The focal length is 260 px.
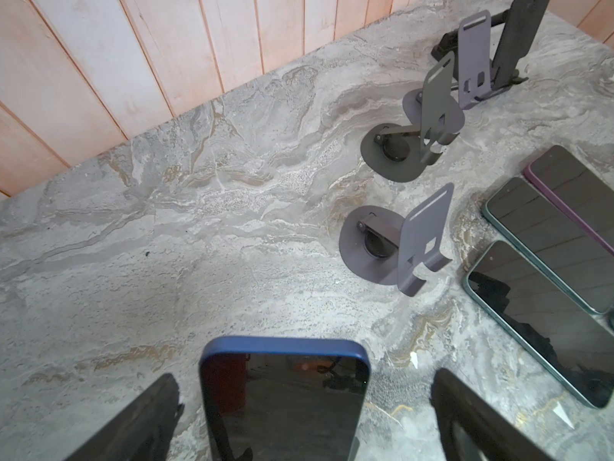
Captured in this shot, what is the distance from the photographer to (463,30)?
26.2cm

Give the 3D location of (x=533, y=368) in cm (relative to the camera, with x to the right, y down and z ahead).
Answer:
(20.7, 11.8, 23.4)

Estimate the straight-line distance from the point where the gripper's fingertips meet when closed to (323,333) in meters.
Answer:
0.14

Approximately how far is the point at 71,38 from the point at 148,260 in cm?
19.4

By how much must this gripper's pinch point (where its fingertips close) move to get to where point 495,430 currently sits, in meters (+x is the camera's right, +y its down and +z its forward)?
(0.048, -0.005, -0.030)

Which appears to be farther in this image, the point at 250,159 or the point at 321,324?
the point at 250,159

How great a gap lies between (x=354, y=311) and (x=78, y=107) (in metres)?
0.34

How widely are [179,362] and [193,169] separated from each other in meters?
0.18

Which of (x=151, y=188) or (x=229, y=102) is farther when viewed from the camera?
(x=229, y=102)

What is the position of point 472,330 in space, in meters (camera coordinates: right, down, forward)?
(0.156, 0.089, 0.243)

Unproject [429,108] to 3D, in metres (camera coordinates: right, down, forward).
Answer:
(0.114, -0.106, 0.243)

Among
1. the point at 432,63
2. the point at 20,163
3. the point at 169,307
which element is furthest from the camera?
the point at 432,63

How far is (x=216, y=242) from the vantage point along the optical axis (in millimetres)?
257

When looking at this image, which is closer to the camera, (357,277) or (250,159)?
(357,277)

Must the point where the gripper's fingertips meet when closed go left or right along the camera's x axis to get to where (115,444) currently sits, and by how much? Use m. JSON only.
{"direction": "left", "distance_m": 0.047}

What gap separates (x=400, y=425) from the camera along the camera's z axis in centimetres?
20.8

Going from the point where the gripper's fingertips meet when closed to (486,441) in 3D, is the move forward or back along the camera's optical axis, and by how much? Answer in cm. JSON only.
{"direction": "back", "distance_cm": 2.9}

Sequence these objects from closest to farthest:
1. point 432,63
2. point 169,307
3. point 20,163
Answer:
point 169,307, point 20,163, point 432,63

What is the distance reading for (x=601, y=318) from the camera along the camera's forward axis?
10.17 inches

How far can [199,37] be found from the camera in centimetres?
29.6

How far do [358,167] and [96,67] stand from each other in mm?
282

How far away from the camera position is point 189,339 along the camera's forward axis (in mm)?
221

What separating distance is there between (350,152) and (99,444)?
0.31 meters

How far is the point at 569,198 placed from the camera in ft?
1.00

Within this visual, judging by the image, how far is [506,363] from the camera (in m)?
0.23

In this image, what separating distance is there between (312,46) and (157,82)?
0.752 feet

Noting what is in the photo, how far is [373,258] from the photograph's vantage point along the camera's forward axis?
26.3 cm
